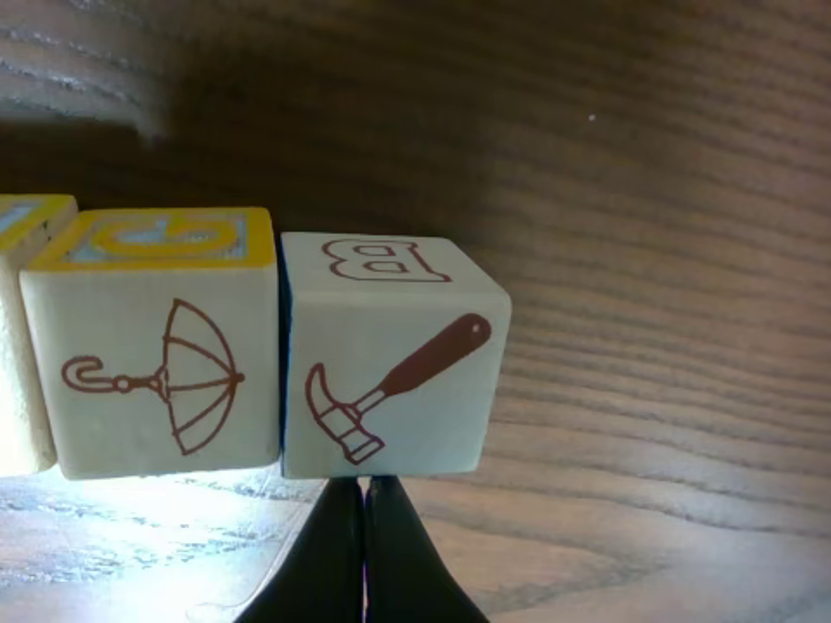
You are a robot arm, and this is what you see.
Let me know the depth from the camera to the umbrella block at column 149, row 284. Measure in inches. 2.6
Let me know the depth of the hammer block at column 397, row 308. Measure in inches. 2.9
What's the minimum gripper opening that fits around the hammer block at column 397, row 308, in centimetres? 3.0
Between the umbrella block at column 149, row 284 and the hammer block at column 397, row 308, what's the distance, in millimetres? 31
